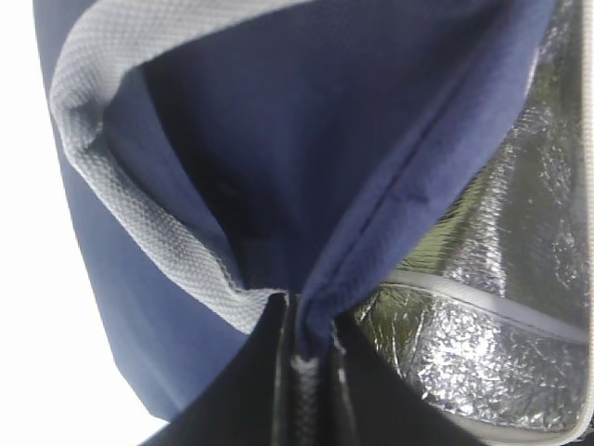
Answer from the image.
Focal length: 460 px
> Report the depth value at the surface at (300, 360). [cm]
9.0
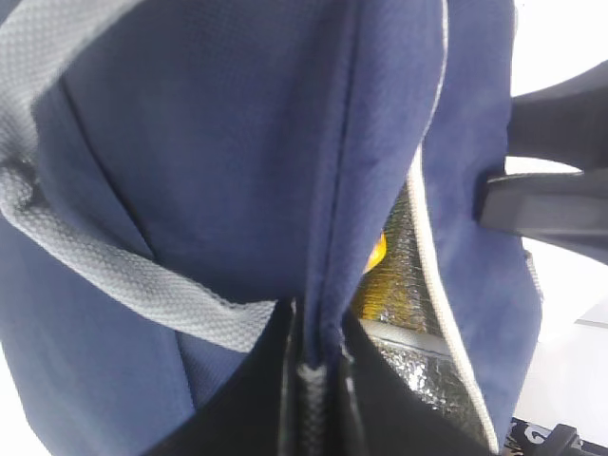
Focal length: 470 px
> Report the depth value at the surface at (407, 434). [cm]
6.5
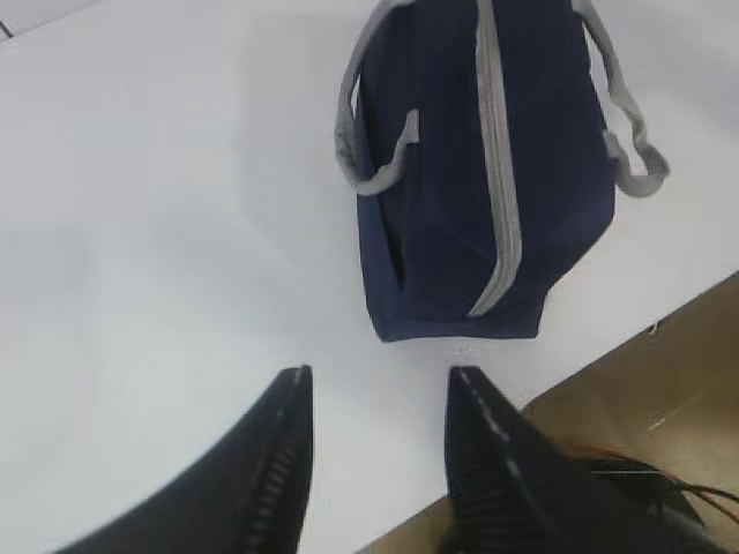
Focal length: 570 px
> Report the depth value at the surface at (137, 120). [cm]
55.9
